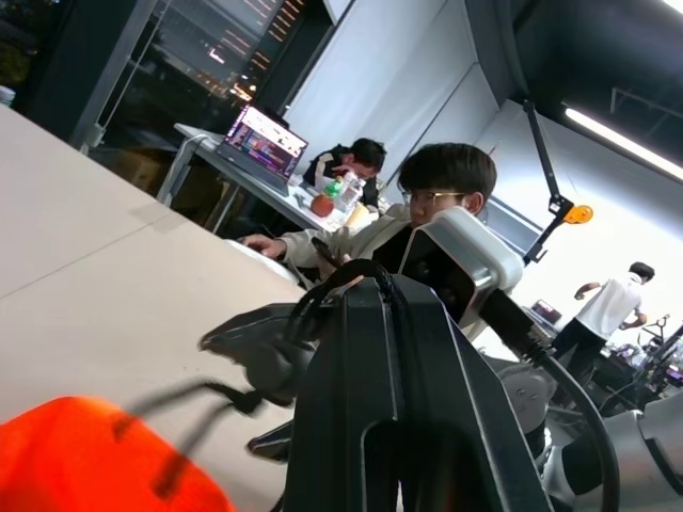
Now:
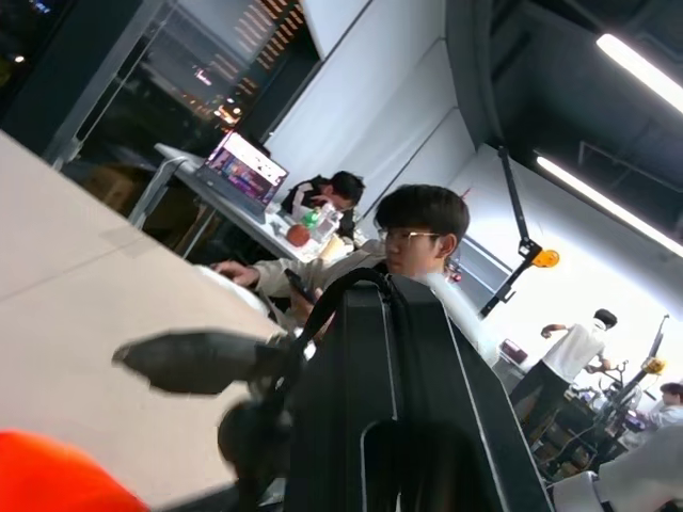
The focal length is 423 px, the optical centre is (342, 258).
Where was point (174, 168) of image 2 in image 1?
[195, 146]
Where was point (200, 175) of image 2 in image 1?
[220, 152]
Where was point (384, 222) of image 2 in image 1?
[408, 184]
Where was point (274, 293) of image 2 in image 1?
[303, 264]
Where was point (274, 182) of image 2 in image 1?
[295, 154]
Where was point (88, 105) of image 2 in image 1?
[106, 90]
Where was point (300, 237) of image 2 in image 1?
[324, 207]
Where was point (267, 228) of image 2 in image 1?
[291, 201]
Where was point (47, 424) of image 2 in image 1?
[100, 385]
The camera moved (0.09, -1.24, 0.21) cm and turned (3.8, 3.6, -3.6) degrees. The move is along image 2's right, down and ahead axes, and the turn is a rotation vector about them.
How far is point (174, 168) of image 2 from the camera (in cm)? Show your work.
In image 1: (195, 146)
Lens distortion: small
With the camera's turn undone = (195, 146) rotated by (-3.8, -3.6, 3.6) degrees = (174, 163)
Disparity in y = 163 - 168 = -5 px, too small to triangulate
Depth ≈ 147.3 cm
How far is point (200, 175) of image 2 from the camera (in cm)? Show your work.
In image 1: (220, 152)
Lens distortion: small
With the camera's turn undone = (220, 152) rotated by (-3.8, -3.6, 3.6) degrees = (199, 171)
Disparity in y = 171 - 175 = -4 px, too small to triangulate
Depth ≈ 149.2 cm
